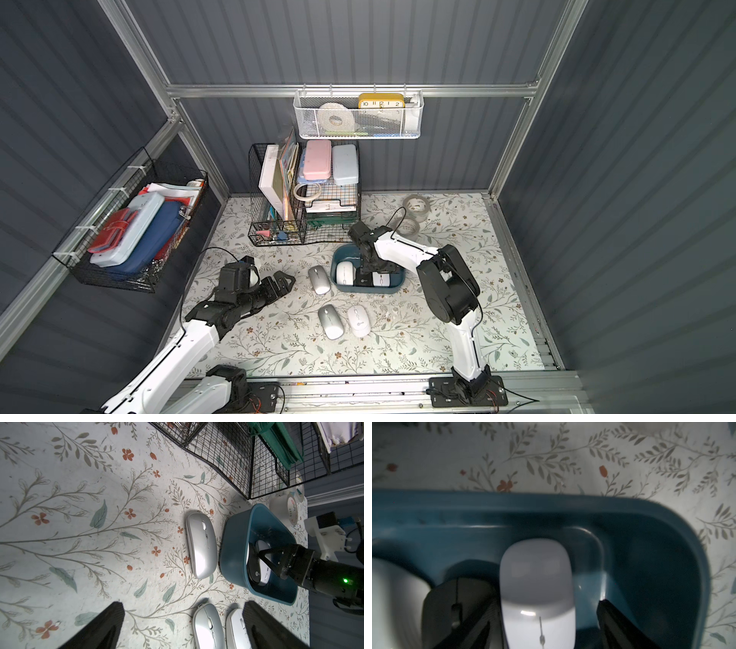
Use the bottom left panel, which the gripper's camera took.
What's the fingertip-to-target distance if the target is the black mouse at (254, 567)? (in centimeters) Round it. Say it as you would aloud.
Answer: twenty-five centimetres
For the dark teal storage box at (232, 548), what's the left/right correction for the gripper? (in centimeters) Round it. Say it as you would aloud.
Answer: right: ten centimetres
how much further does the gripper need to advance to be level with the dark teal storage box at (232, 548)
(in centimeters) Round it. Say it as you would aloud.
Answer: fourteen centimetres
